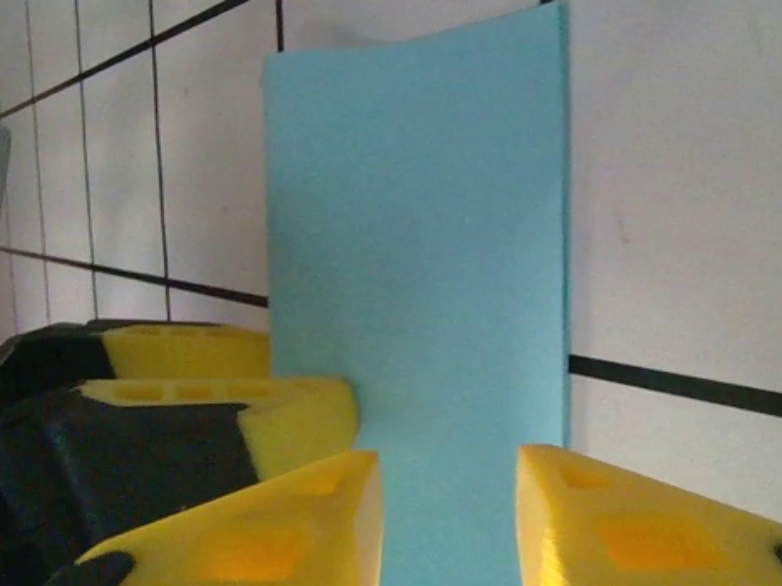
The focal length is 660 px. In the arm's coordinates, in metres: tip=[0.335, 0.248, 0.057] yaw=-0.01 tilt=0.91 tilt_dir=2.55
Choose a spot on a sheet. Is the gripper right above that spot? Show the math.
Sheet: pixel (417, 248)
Where the gripper would land: (621, 415)
Offset right in the picture ≈ -0.054 m
Offset up in the picture ≈ 0.030 m
Picture right, in the arm's axes = (cos(yaw), sin(yaw)) = (cos(-0.01), sin(-0.01)) = (1.000, -0.010)
Picture up, in the arm's axes = (-sin(yaw), cos(yaw)) = (0.010, 1.000)
Move = offset right × picture right + offset up × picture up = -0.054 × (1.000, -0.010) + 0.030 × (0.010, 1.000) = (-0.054, 0.031) m
New position = tip + move = (0.335, 0.248) + (-0.054, 0.031) = (0.281, 0.279) m
Distance to move = √((-0.054)² + 0.031²) = 0.062 m
Lined up (within 0.02 m)? 0.062 ≥ 0.02, so no
